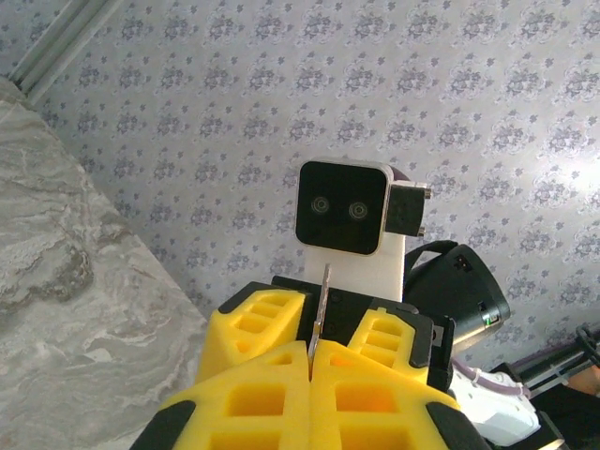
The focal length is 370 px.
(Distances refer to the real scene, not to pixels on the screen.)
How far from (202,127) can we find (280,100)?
0.516 feet

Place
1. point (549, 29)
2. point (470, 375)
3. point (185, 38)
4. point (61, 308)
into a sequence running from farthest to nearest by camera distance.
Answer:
1. point (185, 38)
2. point (549, 29)
3. point (61, 308)
4. point (470, 375)

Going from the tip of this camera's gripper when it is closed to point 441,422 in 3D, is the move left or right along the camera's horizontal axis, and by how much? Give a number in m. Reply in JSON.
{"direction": "right", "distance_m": 0.020}

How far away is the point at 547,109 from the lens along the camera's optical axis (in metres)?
0.594

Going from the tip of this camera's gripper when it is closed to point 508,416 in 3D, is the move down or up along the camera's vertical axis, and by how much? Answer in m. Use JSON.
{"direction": "down", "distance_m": 0.159}

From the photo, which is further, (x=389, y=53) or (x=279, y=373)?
(x=389, y=53)

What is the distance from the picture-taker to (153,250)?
2.474ft

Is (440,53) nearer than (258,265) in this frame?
Yes

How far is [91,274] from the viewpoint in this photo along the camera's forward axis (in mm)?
542

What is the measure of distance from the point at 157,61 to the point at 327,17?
0.325 metres

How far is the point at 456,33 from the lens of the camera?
59.7 cm

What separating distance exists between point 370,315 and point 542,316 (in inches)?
26.01

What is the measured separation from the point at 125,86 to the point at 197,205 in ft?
0.878

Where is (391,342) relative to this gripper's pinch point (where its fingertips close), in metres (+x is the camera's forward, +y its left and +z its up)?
(0.033, -0.028, -0.005)

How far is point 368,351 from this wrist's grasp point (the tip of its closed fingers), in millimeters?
32

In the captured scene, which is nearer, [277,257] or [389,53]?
[389,53]

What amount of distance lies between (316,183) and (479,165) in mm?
545

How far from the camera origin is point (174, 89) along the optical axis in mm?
690

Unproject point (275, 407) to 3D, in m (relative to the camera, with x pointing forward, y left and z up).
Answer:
(0.071, 0.006, -0.035)

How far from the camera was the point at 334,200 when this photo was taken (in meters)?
0.173

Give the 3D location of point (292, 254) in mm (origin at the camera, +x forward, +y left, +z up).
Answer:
(708, 22, -55)

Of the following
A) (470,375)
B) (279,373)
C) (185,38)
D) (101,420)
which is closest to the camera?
(279,373)

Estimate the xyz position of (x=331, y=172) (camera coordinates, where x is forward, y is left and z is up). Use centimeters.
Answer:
(17.1, -1.2, 2.4)

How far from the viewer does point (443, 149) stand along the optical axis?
2.069 feet

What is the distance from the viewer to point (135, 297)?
0.585m

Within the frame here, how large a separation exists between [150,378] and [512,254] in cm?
61.8

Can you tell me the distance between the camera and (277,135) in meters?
0.674
